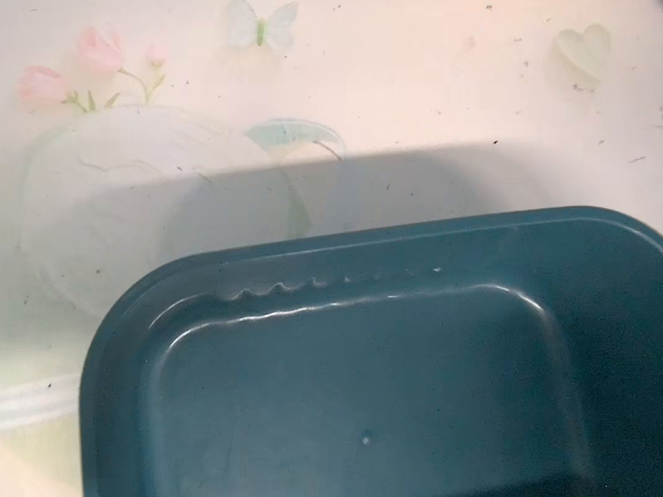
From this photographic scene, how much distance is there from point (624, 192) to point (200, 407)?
267 mm

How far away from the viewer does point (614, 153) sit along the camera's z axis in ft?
0.961

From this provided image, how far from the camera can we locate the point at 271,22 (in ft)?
0.839

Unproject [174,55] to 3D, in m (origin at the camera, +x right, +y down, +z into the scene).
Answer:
(-0.091, -0.103, 0.236)

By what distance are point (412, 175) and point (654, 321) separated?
12.2cm

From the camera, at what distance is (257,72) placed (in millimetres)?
246

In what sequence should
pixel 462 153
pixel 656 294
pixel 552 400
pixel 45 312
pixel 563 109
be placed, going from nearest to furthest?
pixel 45 312
pixel 656 294
pixel 552 400
pixel 462 153
pixel 563 109

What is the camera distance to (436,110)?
0.269 meters

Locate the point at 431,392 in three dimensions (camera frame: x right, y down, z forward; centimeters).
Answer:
(4.9, 7.1, 22.5)

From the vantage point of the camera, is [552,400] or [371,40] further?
[371,40]

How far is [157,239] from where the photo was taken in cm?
20.9

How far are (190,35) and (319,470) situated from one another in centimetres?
23.6

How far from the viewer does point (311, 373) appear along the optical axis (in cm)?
21.1

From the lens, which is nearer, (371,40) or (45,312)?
(45,312)

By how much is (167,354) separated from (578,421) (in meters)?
0.215

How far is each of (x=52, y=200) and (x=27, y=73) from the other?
7.2cm

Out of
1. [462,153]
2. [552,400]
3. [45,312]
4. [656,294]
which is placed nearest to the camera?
[45,312]

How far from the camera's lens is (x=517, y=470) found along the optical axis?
0.228m

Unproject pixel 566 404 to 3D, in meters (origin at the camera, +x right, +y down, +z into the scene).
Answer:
(0.119, 0.078, 0.243)

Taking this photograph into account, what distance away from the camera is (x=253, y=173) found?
0.232m

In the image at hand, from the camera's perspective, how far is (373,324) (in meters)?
0.226

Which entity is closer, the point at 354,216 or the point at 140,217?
the point at 140,217

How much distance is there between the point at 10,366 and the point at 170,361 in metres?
0.081
